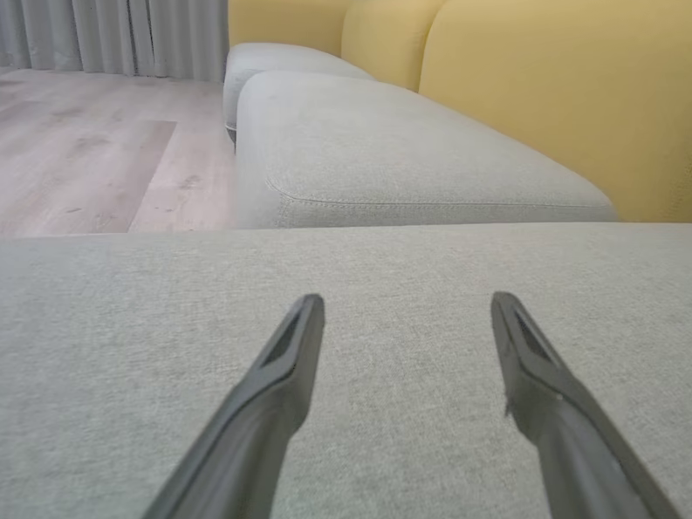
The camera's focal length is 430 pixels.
If you measured straight from the surface at (260, 243) to the surface at (674, 143) with a ruler, what would you get?
0.630 m
Looking at this photo, what's the depth of the surface at (260, 243)?
0.304 m
Give the 3D distance separating the surface at (318, 3) and the surface at (550, 204).
2.270 m
